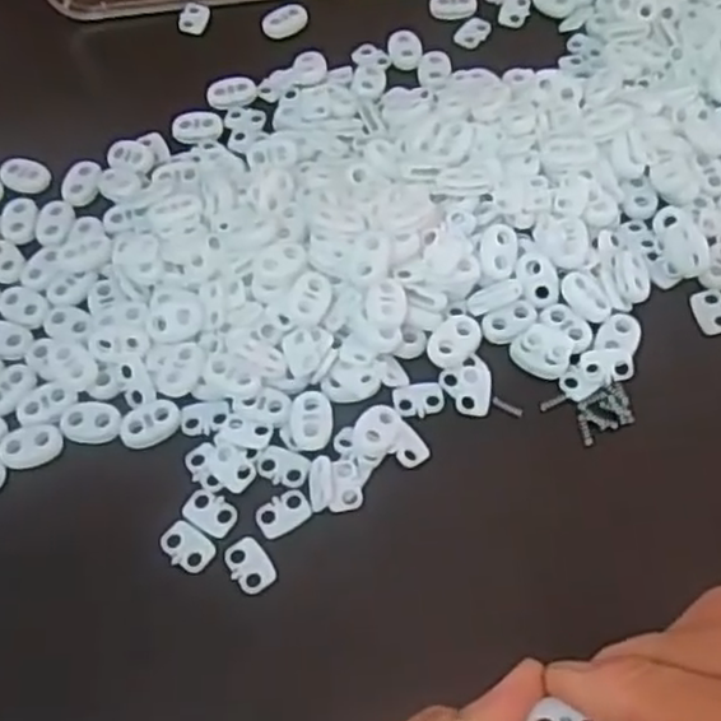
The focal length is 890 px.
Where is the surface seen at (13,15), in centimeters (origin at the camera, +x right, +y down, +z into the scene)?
(-18.1, -18.0, 46.4)

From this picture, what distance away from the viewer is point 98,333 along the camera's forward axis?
33.8 centimetres

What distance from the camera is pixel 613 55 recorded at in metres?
0.401

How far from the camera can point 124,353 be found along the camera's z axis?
0.335m

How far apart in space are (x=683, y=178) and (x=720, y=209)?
19mm

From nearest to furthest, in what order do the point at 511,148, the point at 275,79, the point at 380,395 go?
1. the point at 380,395
2. the point at 511,148
3. the point at 275,79

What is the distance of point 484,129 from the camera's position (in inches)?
14.58

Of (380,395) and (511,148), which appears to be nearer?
(380,395)

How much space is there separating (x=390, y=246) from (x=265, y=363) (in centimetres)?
6.4

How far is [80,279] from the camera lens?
36.1cm

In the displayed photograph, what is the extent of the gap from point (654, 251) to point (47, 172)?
26.1 centimetres

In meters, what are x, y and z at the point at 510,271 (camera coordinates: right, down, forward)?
(0.058, -0.034, 0.344)

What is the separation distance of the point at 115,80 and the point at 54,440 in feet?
0.673

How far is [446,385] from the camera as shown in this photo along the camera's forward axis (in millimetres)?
330

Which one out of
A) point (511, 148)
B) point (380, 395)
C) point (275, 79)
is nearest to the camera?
point (380, 395)

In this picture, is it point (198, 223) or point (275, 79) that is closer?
point (198, 223)

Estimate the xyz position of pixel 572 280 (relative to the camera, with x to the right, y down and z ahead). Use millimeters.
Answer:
(81, -30, 338)

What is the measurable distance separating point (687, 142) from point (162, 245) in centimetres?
22.0

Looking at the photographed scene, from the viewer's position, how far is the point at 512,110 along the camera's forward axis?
1.223ft

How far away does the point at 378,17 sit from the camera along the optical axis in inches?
17.01

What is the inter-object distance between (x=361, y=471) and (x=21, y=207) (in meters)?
0.191

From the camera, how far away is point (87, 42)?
0.453m

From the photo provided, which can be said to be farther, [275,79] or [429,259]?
[275,79]
